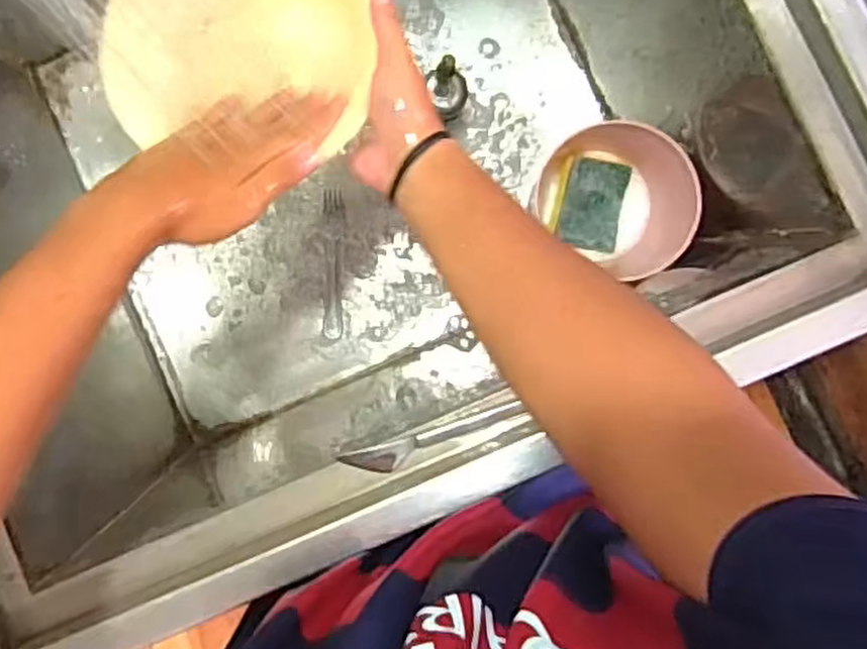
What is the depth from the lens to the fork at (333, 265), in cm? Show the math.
Opposite edges: (334, 186), (333, 343)
Real span across the view ~ 18.7 cm
Span in the image = sqrt((334 - 333)**2 + (343 - 186)**2) = 157 px
Focal length ~ 750 px
Depth = focal length * real span / span in the image = 750 * 18.7 / 157 = 89.3 cm
